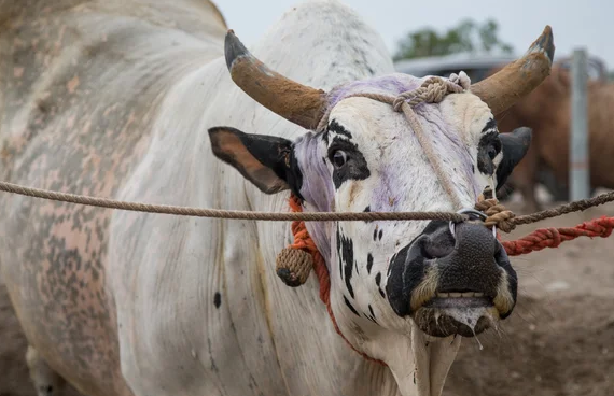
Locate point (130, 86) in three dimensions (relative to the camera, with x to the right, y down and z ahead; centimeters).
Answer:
(-77, -49, 387)

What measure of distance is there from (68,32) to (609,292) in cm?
362

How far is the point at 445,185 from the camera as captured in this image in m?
2.16

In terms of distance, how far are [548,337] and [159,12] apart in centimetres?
275

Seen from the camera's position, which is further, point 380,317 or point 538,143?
point 538,143

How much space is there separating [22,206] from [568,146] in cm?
699

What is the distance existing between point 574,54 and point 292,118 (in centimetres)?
567

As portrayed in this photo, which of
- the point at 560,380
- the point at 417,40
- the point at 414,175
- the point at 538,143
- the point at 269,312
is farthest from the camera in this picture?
the point at 417,40

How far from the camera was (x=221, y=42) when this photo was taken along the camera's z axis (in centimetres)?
445

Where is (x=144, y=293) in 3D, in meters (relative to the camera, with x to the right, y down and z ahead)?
(-0.55, 0.32, 3.00)

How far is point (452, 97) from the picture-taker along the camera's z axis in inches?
95.2

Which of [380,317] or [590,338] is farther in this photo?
[590,338]

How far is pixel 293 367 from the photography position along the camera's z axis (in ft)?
9.37

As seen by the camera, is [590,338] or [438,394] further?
[590,338]

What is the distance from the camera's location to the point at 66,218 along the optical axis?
3.64m

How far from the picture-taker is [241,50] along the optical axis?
2.55 m

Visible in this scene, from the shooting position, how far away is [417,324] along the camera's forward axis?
215 cm

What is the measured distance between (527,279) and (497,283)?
4.11 metres

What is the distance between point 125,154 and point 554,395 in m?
2.45

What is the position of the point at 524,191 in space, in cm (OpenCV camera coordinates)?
(247, -8, 1003)

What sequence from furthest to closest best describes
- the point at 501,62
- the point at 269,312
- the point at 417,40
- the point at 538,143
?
the point at 417,40
the point at 501,62
the point at 538,143
the point at 269,312

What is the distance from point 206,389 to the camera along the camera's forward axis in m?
2.93

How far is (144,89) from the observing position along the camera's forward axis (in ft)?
12.5
